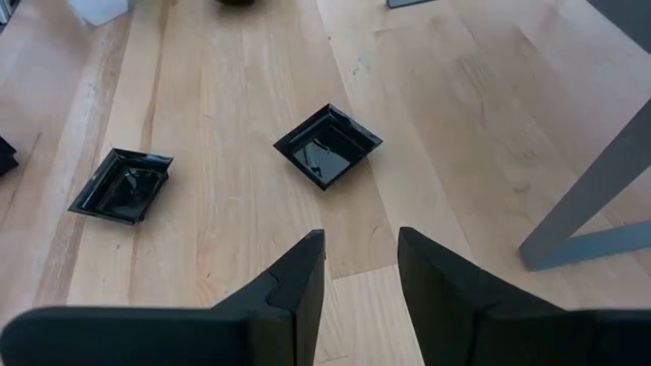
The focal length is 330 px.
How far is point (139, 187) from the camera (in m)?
0.27
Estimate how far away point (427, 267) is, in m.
0.08
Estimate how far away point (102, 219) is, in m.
0.26
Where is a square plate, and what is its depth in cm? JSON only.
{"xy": [327, 145], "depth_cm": 27.3}
